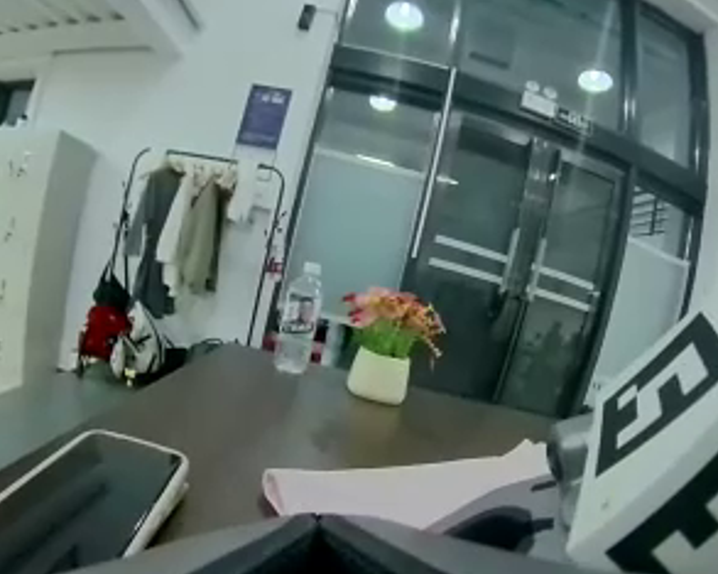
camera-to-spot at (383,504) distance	0.27 m
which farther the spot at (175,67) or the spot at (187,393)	the spot at (175,67)
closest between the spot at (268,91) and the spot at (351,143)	the spot at (268,91)
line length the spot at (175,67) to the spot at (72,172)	1.07 m
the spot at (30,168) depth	1.87 m
